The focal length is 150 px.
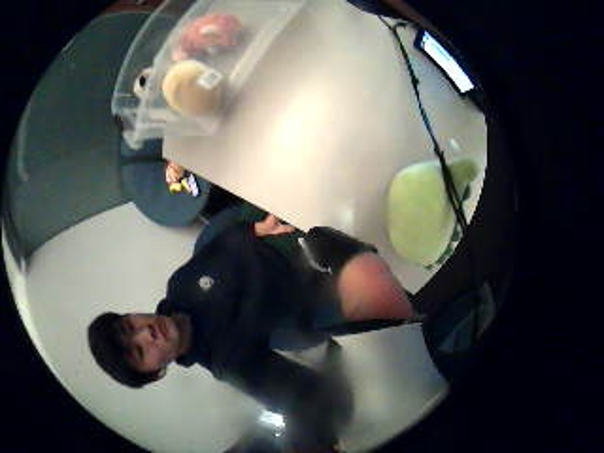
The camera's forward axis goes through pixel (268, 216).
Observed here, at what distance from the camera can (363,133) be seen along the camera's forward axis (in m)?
0.176

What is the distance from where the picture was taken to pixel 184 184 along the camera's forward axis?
901mm

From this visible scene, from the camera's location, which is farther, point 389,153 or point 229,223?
point 229,223

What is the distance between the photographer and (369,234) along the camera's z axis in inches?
8.70

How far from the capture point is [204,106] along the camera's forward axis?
0.206 meters

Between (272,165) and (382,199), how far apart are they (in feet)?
0.641

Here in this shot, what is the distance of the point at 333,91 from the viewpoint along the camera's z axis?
16.8 cm

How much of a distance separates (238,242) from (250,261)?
3.74 inches

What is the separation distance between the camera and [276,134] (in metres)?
0.234

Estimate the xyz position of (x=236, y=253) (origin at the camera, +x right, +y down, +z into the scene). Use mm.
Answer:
(-107, 128, 489)

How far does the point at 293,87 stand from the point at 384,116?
0.151 metres

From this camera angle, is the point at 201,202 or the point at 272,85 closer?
the point at 272,85

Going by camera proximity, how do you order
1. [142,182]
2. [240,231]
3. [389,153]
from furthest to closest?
[142,182] > [240,231] > [389,153]

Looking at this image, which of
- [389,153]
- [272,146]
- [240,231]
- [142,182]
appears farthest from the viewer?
[142,182]

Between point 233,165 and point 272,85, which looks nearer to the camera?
point 272,85

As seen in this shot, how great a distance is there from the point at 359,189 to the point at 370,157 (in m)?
0.054

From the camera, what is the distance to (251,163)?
0.274 m

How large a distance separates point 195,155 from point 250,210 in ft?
1.108

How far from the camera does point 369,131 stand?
17.1 cm

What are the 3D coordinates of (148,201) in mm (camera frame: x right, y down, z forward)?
(-966, -127, 967)

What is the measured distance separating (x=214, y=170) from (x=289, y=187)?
0.607 ft

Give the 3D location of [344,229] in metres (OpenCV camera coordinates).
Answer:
(0.134, 0.022, 0.238)

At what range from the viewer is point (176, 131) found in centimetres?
20.5
